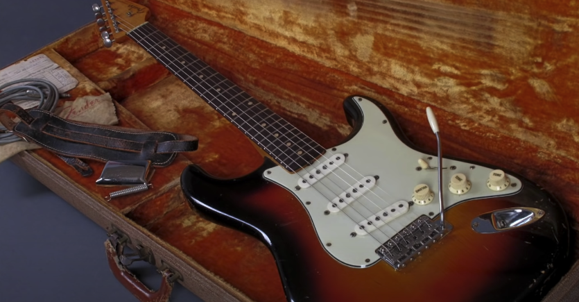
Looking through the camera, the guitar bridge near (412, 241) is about 109.9 cm away.
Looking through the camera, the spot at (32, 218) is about 137.8 cm away.
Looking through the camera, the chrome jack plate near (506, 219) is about 109.5 cm away.
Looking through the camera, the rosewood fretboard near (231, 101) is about 132.9 cm away.
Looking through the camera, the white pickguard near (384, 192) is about 116.4 cm away.
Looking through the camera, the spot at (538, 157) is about 116.1 cm away.
